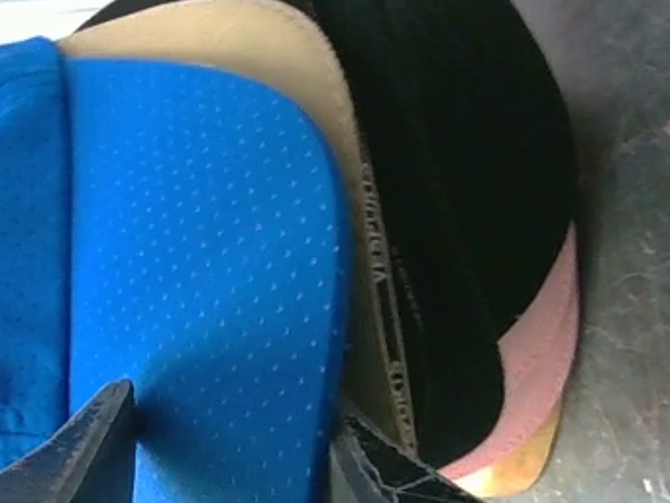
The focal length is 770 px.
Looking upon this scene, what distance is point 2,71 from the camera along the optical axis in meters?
0.169

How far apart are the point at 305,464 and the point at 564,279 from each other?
0.129 meters

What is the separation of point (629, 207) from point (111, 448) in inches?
5.99

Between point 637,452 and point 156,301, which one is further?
point 637,452

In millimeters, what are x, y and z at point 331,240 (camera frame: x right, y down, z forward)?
(-1, -2, 124)

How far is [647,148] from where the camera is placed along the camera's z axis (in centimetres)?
19.9

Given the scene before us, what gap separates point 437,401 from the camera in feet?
0.583

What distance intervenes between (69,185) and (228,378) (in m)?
0.063

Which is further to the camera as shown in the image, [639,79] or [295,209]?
[639,79]

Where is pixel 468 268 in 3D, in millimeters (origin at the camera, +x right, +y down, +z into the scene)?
(29, 4, 175)

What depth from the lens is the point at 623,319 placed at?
0.213 metres

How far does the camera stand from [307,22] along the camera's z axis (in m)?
0.153

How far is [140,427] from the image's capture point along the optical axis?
136 mm

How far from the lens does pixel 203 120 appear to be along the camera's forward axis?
0.473 feet

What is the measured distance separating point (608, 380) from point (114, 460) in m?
0.159

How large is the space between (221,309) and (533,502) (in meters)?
0.197

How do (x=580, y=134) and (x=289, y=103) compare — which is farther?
(x=580, y=134)

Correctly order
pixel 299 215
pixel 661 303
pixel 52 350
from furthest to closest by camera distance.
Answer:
pixel 661 303
pixel 52 350
pixel 299 215

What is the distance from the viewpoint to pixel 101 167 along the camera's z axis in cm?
15.6

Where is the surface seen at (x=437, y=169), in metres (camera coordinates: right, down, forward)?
(0.021, -0.017, 0.171)

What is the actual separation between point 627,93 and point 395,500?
0.490 feet

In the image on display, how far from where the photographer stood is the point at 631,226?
0.681 feet

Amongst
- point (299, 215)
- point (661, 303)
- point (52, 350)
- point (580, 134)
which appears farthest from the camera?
point (580, 134)
